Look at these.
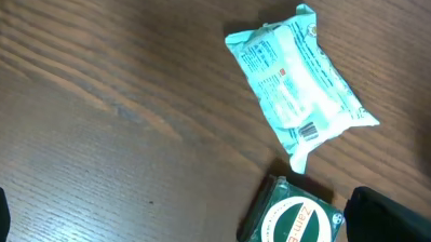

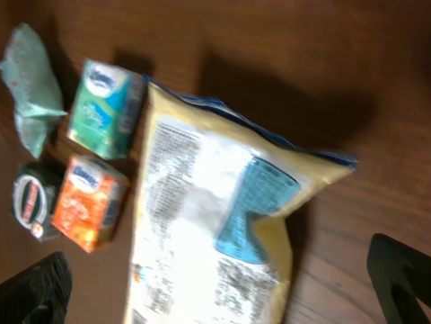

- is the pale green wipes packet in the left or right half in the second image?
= left
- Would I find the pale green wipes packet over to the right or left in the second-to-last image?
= right
